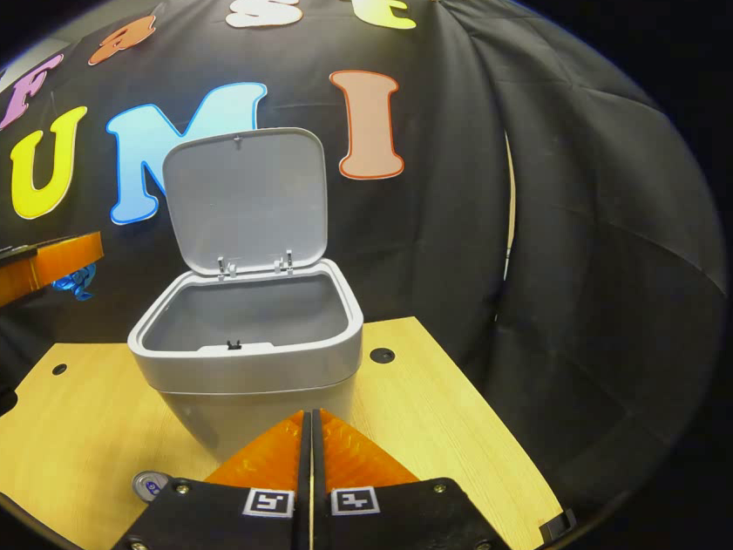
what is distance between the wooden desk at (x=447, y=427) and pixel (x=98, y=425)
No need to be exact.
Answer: 25 inches
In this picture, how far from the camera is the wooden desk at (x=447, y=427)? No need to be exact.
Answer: 14 inches
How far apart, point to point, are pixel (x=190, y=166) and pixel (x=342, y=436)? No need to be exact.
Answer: 13 inches
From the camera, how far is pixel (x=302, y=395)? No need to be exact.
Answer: 8 inches
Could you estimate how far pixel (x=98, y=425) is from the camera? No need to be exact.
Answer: 10 inches
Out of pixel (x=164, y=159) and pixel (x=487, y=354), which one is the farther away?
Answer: Pixel (x=487, y=354)
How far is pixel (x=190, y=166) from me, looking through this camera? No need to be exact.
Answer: 10 inches
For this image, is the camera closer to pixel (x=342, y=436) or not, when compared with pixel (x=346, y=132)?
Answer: Yes
